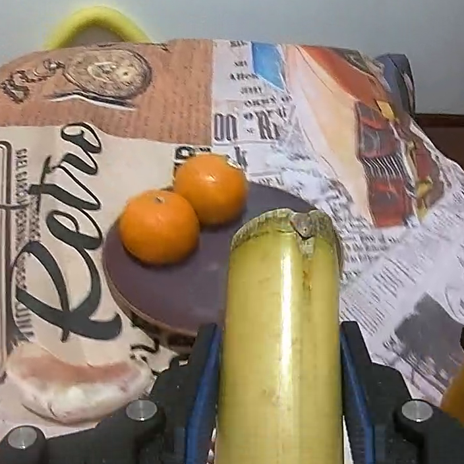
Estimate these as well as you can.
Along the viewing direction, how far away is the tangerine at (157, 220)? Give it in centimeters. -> 29.4 centimeters
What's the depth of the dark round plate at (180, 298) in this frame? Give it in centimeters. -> 28.7 centimeters
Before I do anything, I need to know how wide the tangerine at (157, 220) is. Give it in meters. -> 0.063 meters
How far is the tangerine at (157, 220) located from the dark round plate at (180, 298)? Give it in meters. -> 0.060 meters
